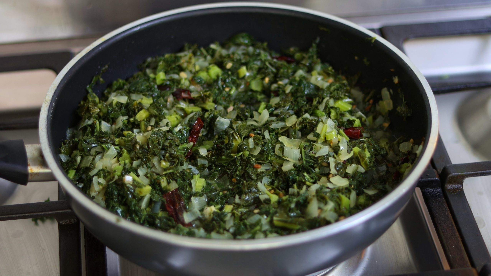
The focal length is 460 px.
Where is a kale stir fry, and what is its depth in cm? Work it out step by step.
Location: (236, 144)
Endpoints: (62, 144), (420, 146)
Apparent span = sqrt((420 - 62)**2 + (146 - 144)**2) = 358 px
Physical span ~ 23.5 cm
Distance = focal length * physical span / apparent span = 460 * 23.5 / 358 = 30.2 cm
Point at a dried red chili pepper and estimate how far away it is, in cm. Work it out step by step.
Location: (195, 134)
Endpoints: (186, 157), (200, 118)
Apparent span = sqrt((200 - 186)**2 + (157 - 118)**2) = 41 px
Physical span ~ 2.9 cm
Distance = focal length * physical span / apparent span = 460 * 2.9 / 41 = 32.5 cm
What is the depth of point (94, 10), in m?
0.391
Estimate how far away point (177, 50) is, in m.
0.370
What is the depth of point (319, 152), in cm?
29.3
